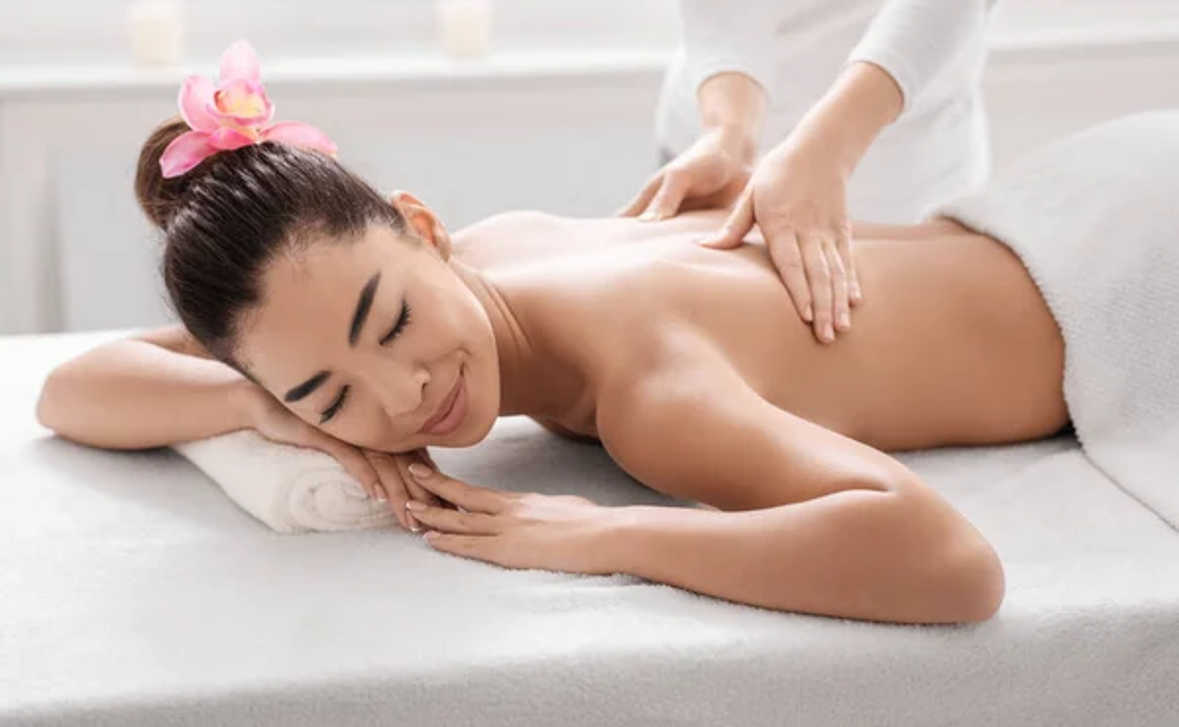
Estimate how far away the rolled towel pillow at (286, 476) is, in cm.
180.9
